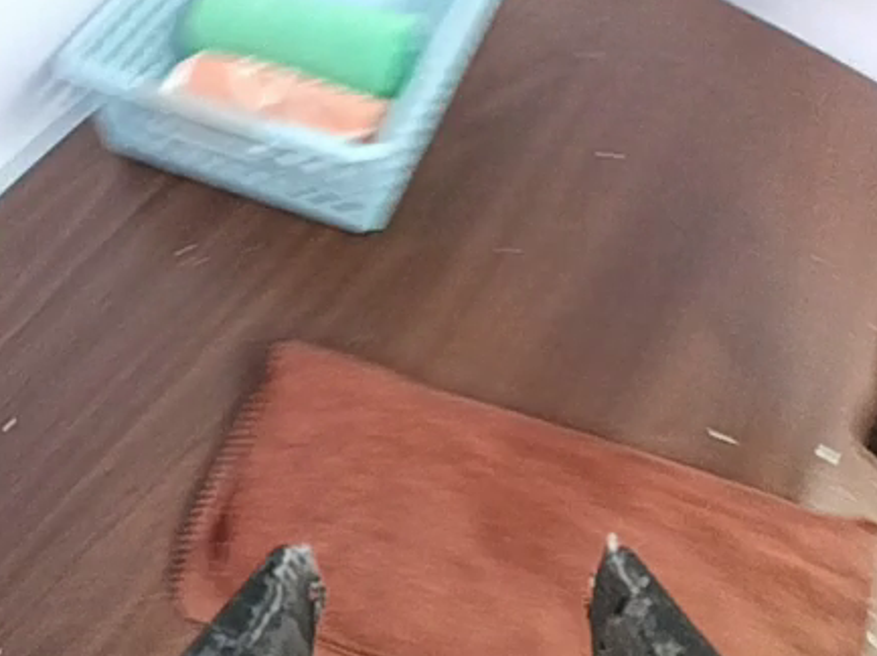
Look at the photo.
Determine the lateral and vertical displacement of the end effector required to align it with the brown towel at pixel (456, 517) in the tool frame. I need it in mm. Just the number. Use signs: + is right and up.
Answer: 3, -164
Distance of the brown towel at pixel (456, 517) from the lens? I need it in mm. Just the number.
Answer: 305
